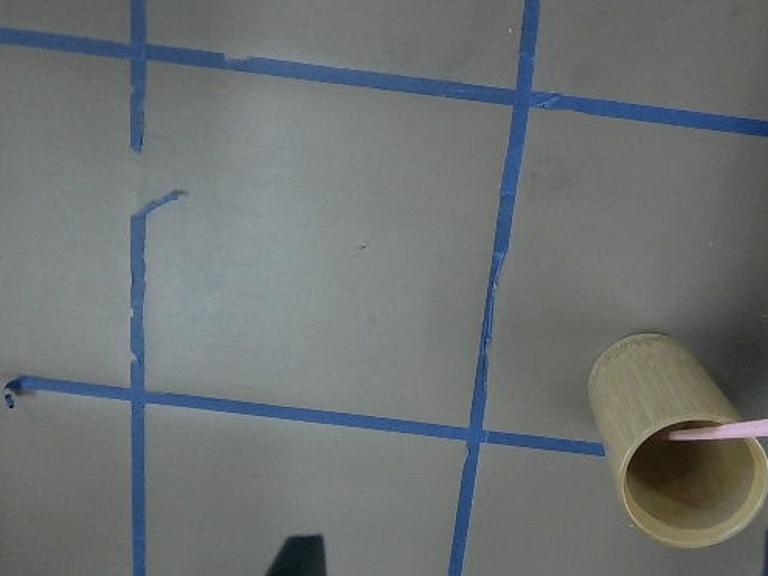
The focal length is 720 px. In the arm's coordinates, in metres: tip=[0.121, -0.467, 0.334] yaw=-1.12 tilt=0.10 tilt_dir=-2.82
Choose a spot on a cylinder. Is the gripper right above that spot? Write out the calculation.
Cylinder: at (692, 496)
Where the gripper would land: (511, 270)
Error right in the image ≈ 0.106 m
Error up in the image ≈ -0.128 m
Image right, in the arm's axes = (cos(yaw), sin(yaw)) = (cos(-1.12), sin(-1.12)) = (0.436, -0.900)
Image up, in the arm's axes = (-sin(yaw), cos(yaw)) = (0.900, 0.436)
Move = error right × image right + error up × image up = 0.106 × (0.436, -0.900) + (-0.128) × (0.900, 0.436) = (-0.069, -0.151) m
Goal = tip + move = (0.121, -0.467) + (-0.069, -0.151) = (0.052, -0.618) m
Distance to move = √((-0.069)² + (-0.151)²) = 0.166 m
Lined up (within 0.02 m)? 0.166 ≥ 0.02, so no
